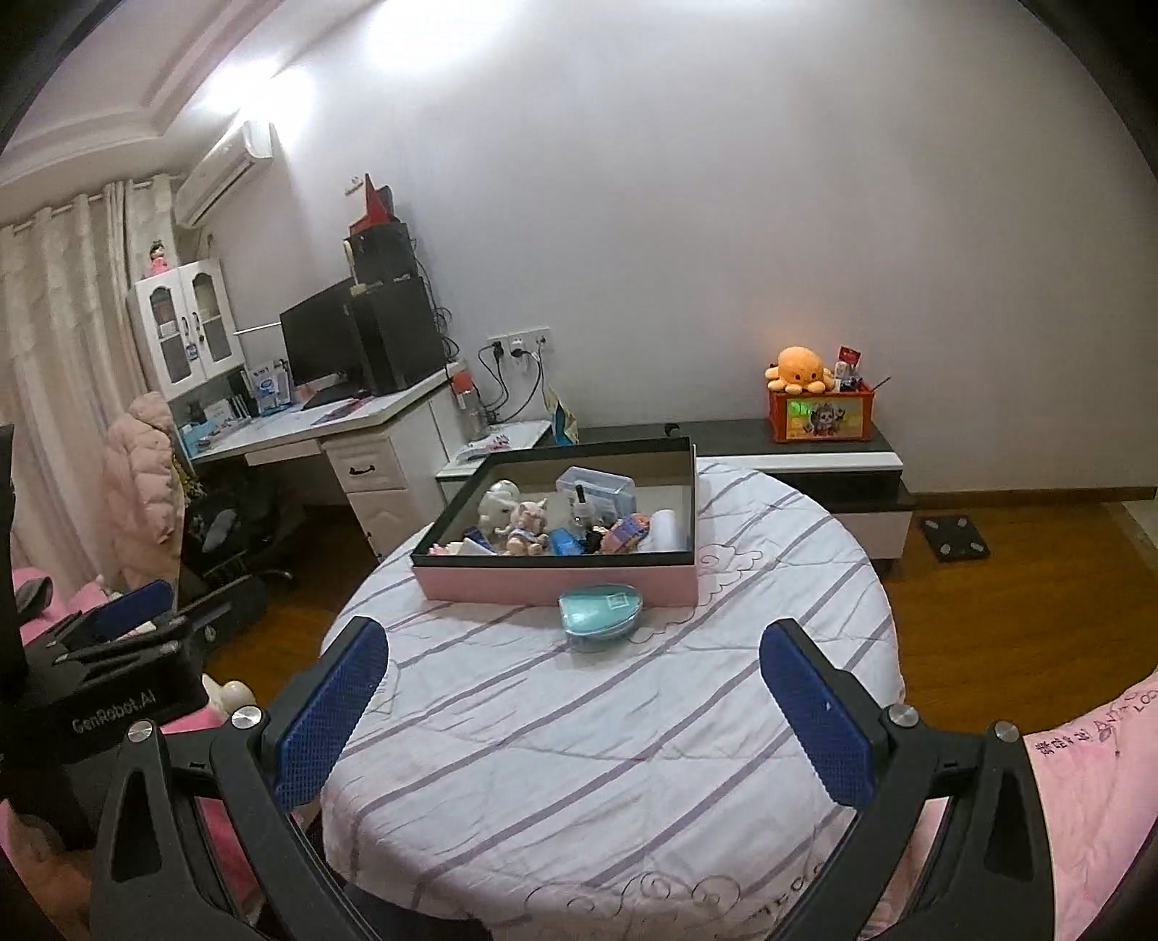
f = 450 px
1. Does the low dark cabinet located at (818, 453) have to move farther from or closer to the camera to get to the striped white cloth located at (580, 739)?
A) closer
B) farther
A
2. Along the camera's axes, how far is it from the teal oval case located at (601, 612) to the striped white cloth located at (580, 739) in each of left/right, up/down and forward/back?
A) 0.7 inches to the left; 3.0 inches down; 3.0 inches back
B) 0.7 inches to the left; 3.0 inches up; 3.0 inches back
A
3. In the picture, would the low dark cabinet located at (818, 453) be moved right or left to get to the striped white cloth located at (580, 739)?
A) right
B) left
B
4. Is the teal oval case located at (601, 612) slimmer than 2 inches?
A) No
B) Yes
A
5. Considering only the image's vertical axis, to reach the teal oval case located at (601, 612), which way does the low dark cabinet located at (818, 453) need to move?
A) down
B) up
A
